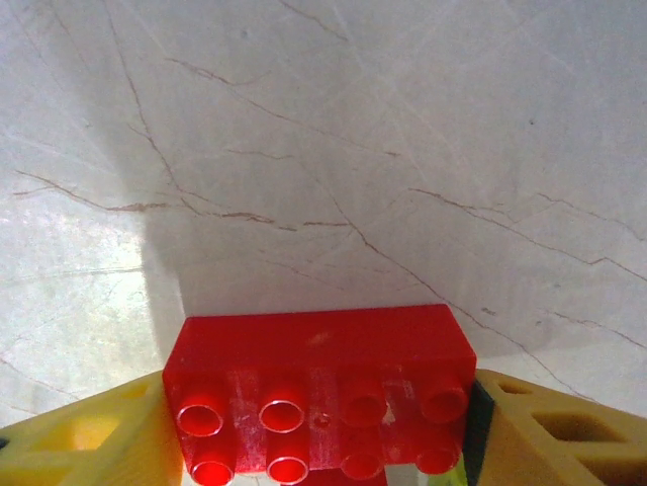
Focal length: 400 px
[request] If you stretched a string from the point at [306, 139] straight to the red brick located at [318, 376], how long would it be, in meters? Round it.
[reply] 0.05 m
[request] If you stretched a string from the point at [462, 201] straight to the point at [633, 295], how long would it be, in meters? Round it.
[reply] 0.05 m
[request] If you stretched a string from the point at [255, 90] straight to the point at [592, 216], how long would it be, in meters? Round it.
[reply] 0.08 m
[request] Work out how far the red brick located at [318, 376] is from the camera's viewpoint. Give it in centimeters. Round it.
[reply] 8 cm
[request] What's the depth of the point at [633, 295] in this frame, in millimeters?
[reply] 99 mm
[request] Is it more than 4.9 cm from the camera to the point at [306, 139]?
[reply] Yes
